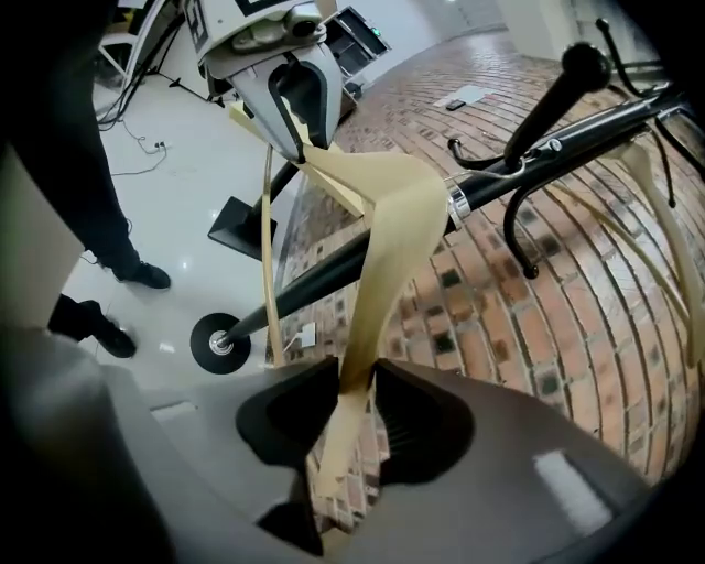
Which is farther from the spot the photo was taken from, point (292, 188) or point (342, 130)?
point (342, 130)

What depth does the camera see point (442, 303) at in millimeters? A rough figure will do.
about 344 mm

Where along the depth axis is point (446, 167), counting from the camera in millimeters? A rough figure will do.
about 461 mm

